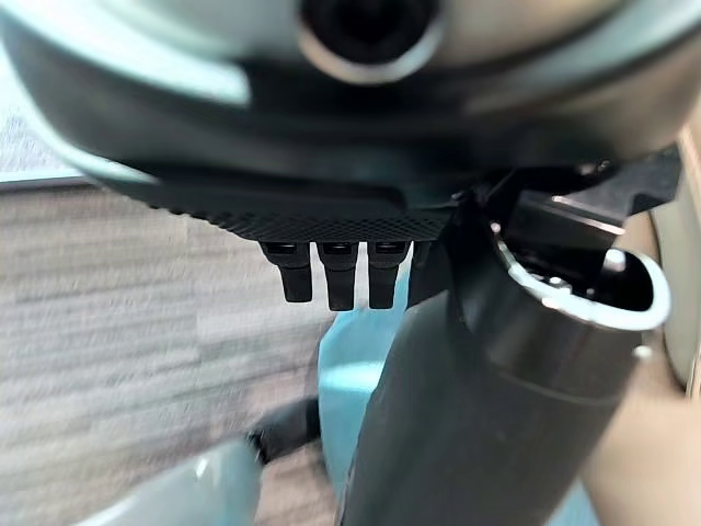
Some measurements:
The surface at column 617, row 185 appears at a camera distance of 58 mm.
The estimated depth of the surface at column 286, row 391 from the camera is 588 mm.
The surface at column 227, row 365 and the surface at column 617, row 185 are 615 mm apart.
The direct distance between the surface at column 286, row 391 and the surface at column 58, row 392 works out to 351 mm.
